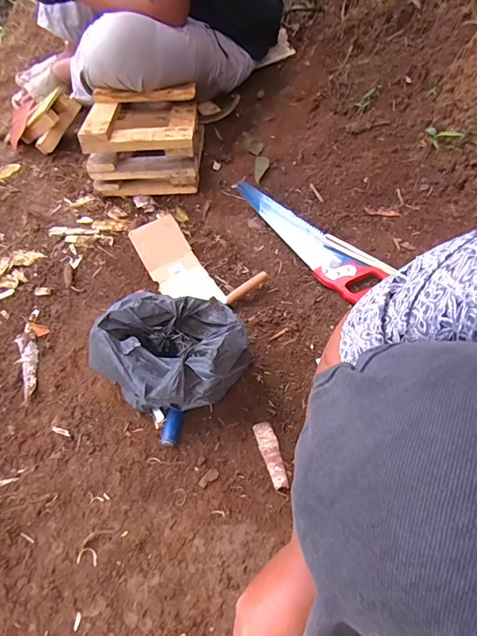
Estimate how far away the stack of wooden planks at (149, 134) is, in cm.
96.3
